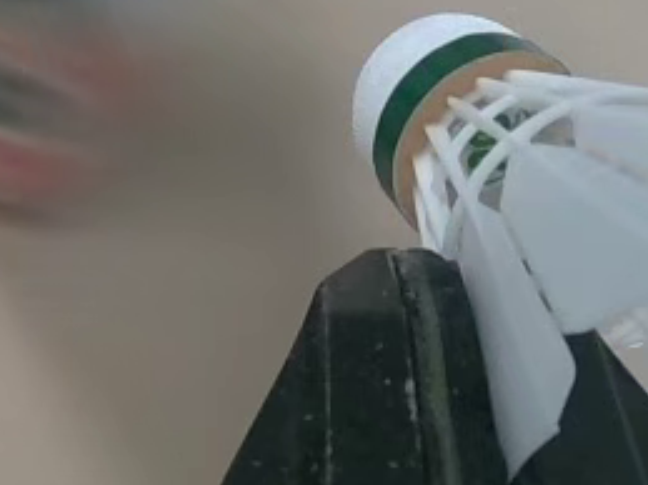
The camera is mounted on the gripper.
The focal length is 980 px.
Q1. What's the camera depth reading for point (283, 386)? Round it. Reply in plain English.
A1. The range from the camera to point (283, 386) is 3 inches.

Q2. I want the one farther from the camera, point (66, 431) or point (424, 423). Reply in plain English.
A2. Between point (66, 431) and point (424, 423), the greater distance from the camera belongs to point (66, 431).

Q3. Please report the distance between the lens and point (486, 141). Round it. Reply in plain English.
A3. From the viewpoint of this photo, point (486, 141) is 4 inches away.

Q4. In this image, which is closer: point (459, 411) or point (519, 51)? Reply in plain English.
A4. In the comparison between point (459, 411) and point (519, 51), the closer to the camera is point (459, 411).

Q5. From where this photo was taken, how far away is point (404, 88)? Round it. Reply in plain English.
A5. Looking through the camera, point (404, 88) is about 4 inches away.

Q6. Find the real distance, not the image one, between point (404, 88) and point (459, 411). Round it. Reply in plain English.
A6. The distance separating point (404, 88) and point (459, 411) is roughly 2 inches.

